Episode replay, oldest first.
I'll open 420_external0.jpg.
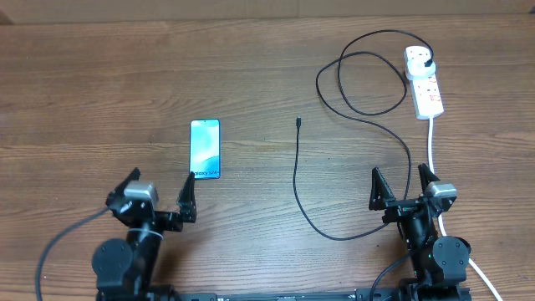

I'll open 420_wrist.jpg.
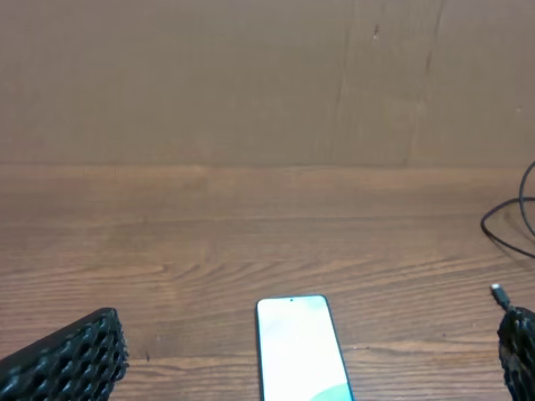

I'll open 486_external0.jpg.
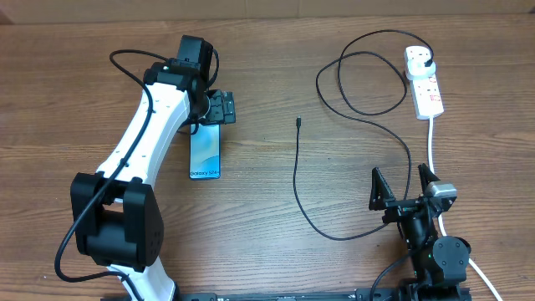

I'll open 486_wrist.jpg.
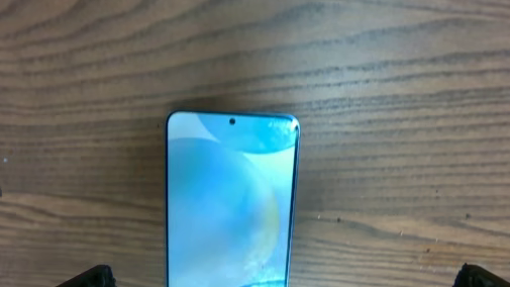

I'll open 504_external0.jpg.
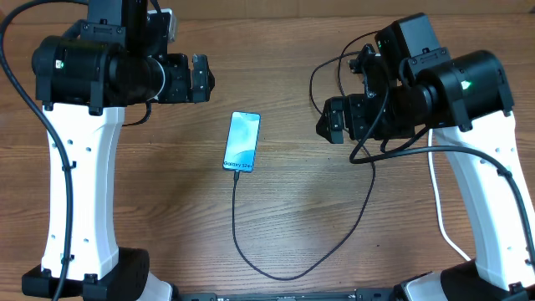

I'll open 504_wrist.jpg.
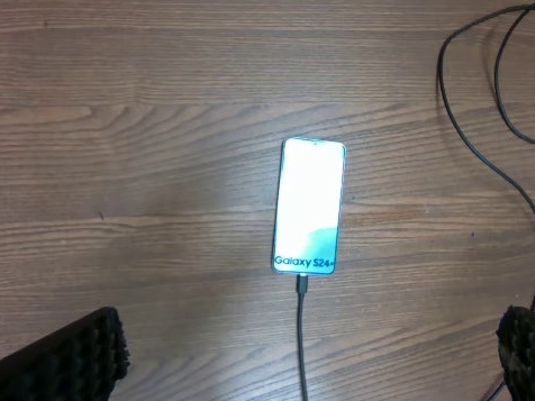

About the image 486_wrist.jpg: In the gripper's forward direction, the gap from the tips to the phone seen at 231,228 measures 3.5 inches.
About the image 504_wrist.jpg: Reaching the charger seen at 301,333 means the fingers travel 0.1 inches right, 10.3 inches down and 9.8 inches forward.
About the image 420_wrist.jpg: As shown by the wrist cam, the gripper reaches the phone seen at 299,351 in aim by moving down.
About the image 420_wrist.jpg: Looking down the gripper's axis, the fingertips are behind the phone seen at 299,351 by 6.7 inches.
